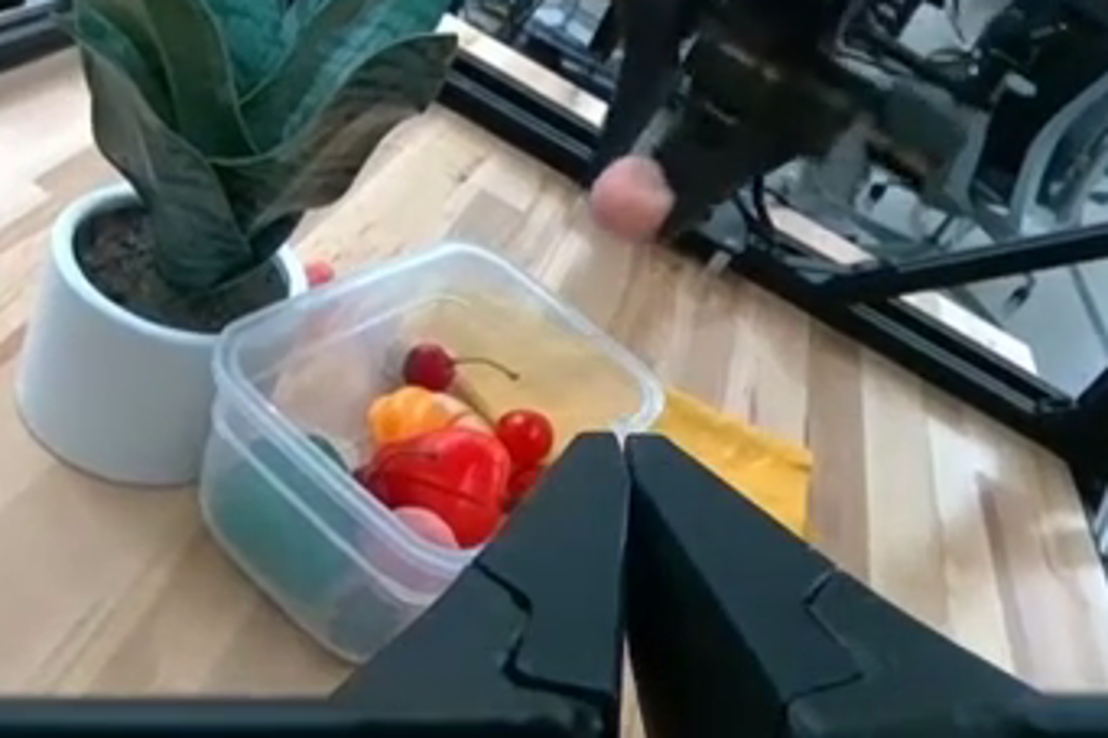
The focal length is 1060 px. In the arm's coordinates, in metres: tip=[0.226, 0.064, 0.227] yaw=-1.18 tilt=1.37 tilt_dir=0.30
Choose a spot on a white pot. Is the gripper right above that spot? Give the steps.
White pot: at (115, 372)
Spot straight below the gripper: below the picture
Gap right in the picture ≈ -0.084 m
Gap up in the picture ≈ 0.214 m
Picture right, in the arm's axes = (cos(yaw), sin(yaw)) = (cos(-1.18), sin(-1.18)) = (0.381, -0.925)
Picture up, in the arm's axes = (-sin(yaw), cos(yaw)) = (0.925, 0.381)
Move = gap right × picture right + gap up × picture up = -0.084 × (0.381, -0.925) + 0.214 × (0.925, 0.381) = (0.166, 0.159) m
Goal = tip + move = (0.226, 0.064) + (0.166, 0.159) = (0.392, 0.223) m
Distance to move = √(0.166² + 0.159²) = 0.230 m
Lined up (within 0.02 m)? 0.230 ≥ 0.02, so no
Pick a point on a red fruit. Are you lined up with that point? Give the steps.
Red fruit: at (524, 437)
Spot straight below the gripper: below the picture
Gap right in the picture ≈ 0.077 m
Gap up in the picture ≈ 0.276 m
Picture right, in the arm's axes = (cos(yaw), sin(yaw)) = (cos(-1.18), sin(-1.18)) = (0.381, -0.925)
Picture up, in the arm's axes = (-sin(yaw), cos(yaw)) = (0.925, 0.381)
Move = gap right × picture right + gap up × picture up = 0.077 × (0.381, -0.925) + 0.276 × (0.925, 0.381) = (0.285, 0.034) m
Goal = tip + move = (0.226, 0.064) + (0.285, 0.034) = (0.511, 0.098) m
Distance to move = √(0.285² + 0.034²) = 0.287 m
Lined up (within 0.02 m)? 0.287 ≥ 0.02, so no
